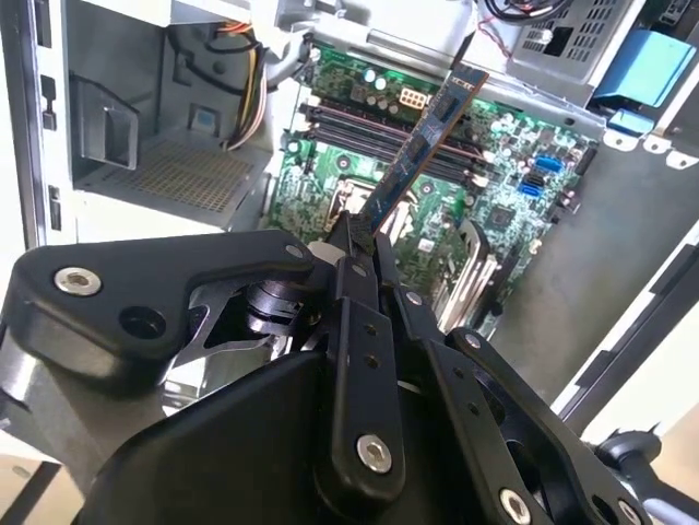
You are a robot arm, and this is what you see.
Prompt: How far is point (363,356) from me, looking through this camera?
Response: Close to 8.2 centimetres.

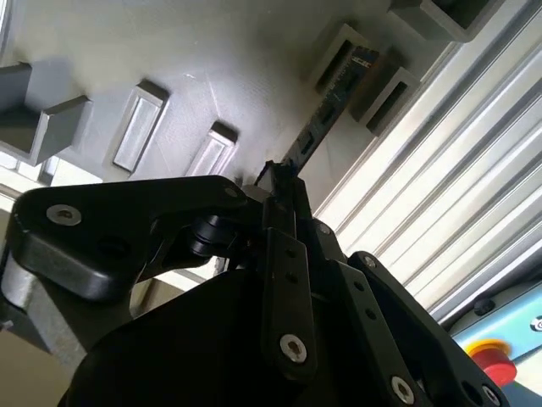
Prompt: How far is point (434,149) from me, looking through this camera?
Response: Close to 22.1 centimetres.

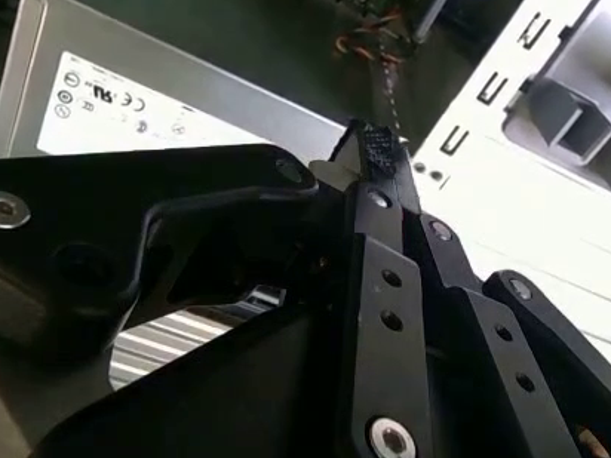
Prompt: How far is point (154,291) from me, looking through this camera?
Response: Close to 9.3 centimetres.

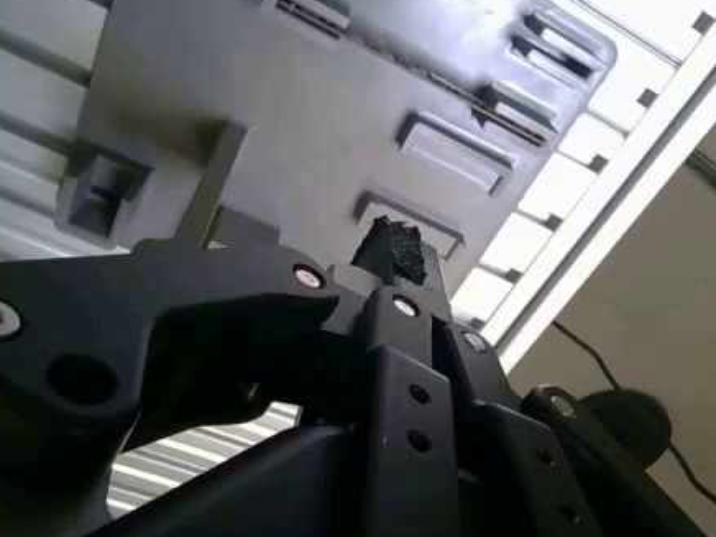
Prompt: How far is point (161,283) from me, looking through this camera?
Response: Close to 9.1 centimetres.

